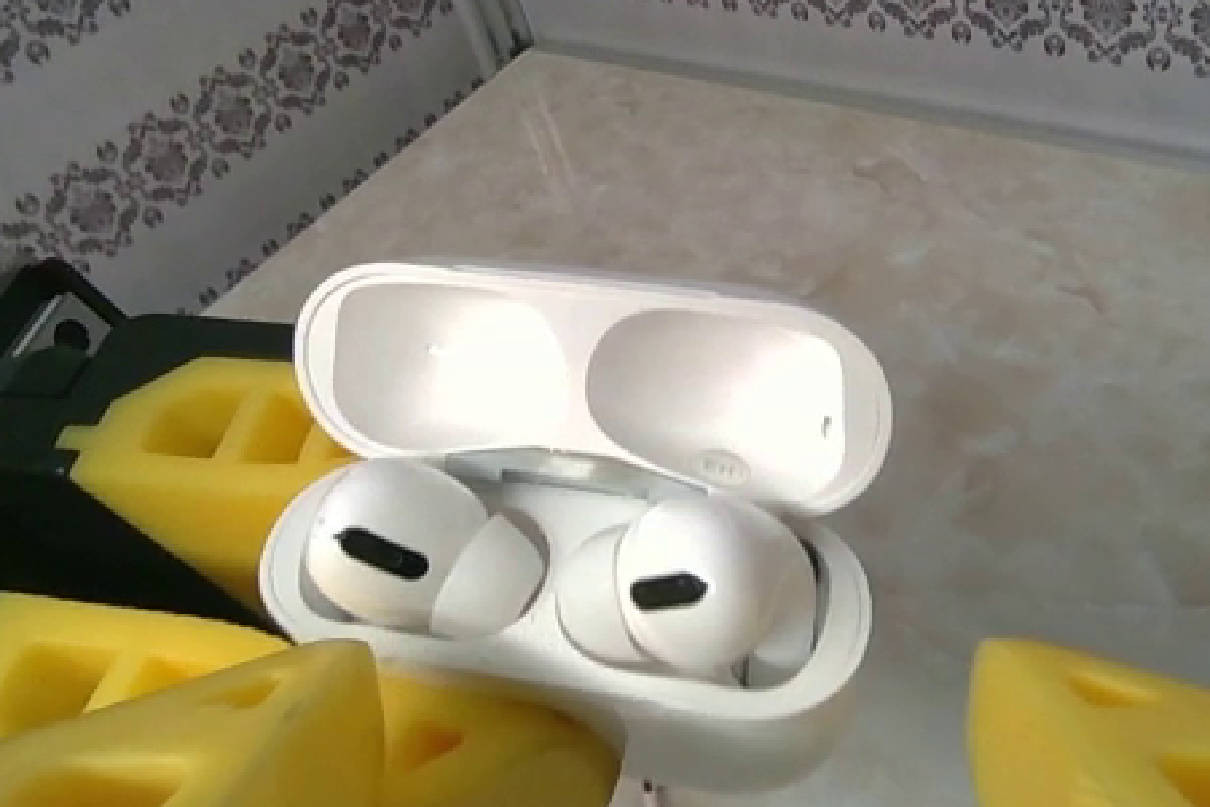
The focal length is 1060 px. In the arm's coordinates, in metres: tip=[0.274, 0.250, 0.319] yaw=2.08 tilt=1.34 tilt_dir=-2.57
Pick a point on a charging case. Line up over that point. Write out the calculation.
Charging case: at (591, 357)
Where the gripper would land: (675, 691)
Gap right in the image: about -0.004 m
Gap up in the image: about 0.026 m
Image right, in the arm's axes = (cos(yaw), sin(yaw)) = (cos(2.08), sin(2.08)) = (-0.487, 0.873)
Image up, in the arm's axes = (-sin(yaw), cos(yaw)) = (-0.873, -0.487)
Move = gap right * image right + gap up * image up = -0.004 * (-0.487, 0.873) + 0.026 * (-0.873, -0.487) = (-0.021, -0.016) m
New position = tip + move = (0.274, 0.250) + (-0.021, -0.016) = (0.253, 0.234) m
Length of the move = sqrt((-0.021)^2 + (-0.016)^2) = 0.026 m
Lined up already (within 0.02 m)? 0.026 >= 0.02, so no
